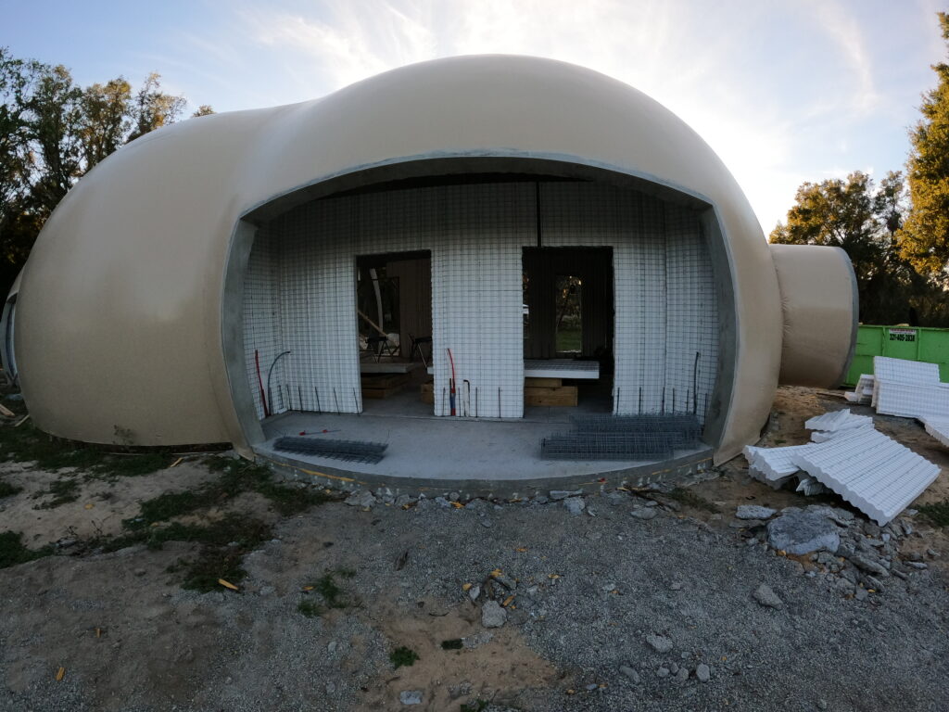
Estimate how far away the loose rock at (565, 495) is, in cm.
452.5
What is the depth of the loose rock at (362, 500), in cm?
464.1
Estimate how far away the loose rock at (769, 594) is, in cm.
303.7
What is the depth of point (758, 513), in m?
4.105
